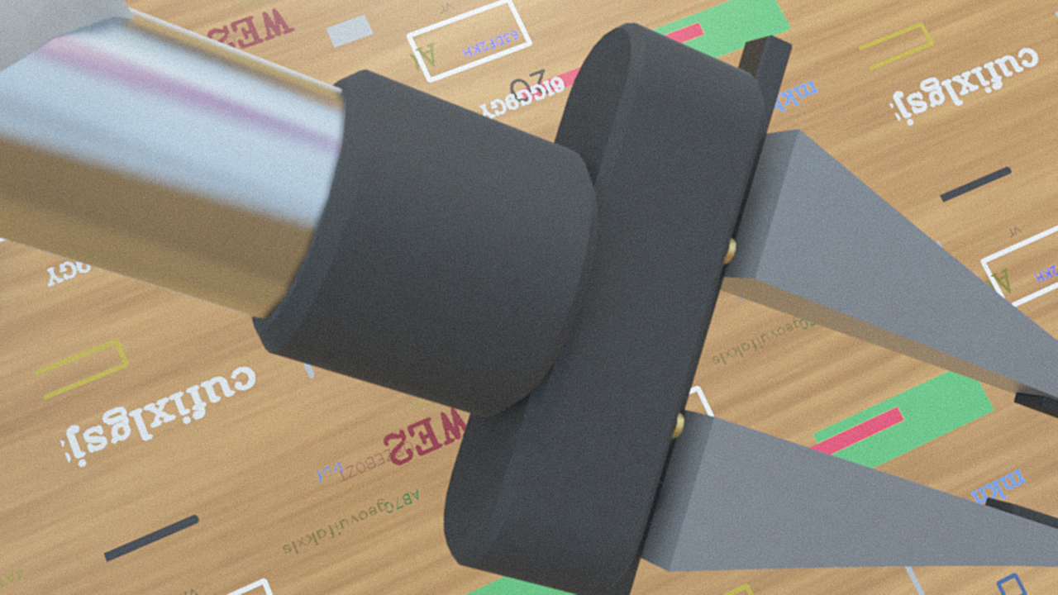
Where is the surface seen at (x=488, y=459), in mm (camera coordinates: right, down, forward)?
(-7, 29, 242)

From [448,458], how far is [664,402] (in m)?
0.32

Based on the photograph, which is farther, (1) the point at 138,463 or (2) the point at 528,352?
(1) the point at 138,463

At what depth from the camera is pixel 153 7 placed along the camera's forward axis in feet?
1.94

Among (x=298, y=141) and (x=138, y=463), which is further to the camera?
(x=138, y=463)

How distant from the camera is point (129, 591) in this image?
0.52 m

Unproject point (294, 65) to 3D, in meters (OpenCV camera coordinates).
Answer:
(-0.104, -0.103, 0.590)

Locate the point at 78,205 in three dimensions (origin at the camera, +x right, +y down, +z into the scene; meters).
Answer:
(-0.068, -0.014, 0.201)

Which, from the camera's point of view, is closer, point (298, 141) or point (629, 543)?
point (298, 141)

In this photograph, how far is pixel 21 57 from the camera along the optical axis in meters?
0.19

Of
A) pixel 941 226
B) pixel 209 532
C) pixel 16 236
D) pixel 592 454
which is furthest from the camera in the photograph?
pixel 941 226

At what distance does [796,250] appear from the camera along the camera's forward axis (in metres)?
0.25

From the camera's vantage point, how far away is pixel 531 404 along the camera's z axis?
0.23 metres

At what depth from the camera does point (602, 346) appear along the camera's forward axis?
237mm

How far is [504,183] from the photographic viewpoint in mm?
220

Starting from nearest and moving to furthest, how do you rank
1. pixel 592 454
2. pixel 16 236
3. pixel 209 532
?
pixel 16 236, pixel 592 454, pixel 209 532

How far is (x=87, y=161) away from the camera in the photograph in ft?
0.65

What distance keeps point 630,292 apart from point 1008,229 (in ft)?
1.39

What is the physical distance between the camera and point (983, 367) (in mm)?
274

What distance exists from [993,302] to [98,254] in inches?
6.90

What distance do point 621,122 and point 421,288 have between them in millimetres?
51

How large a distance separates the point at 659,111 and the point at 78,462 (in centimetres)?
37.2
